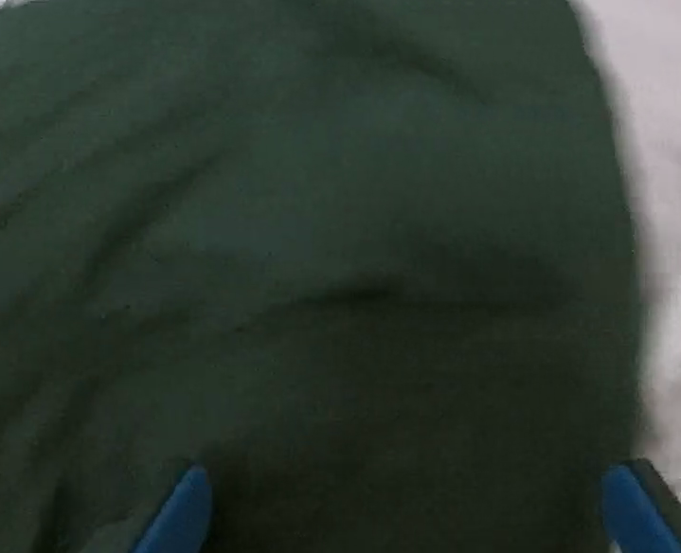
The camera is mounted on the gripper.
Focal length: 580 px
(1) How far from point (60, 152) is point (224, 48)? (in centimeters)
Solution: Around 6.4 centimeters.
(2) From this vantage point, how far off is point (45, 383)? (in centimeters)
Solution: Roughly 14.0 centimeters.
(3) Quick one: depth of point (208, 136)? (in centimeters)
Solution: I'd say 17.0 centimeters.
(4) camera to point (26, 133) distance pls
(in centimeters)
Solution: Depth: 17.4 centimeters.
(5) checking depth order, point (493, 134) or point (224, 48) nearer the camera?
Solution: Going with point (493, 134).
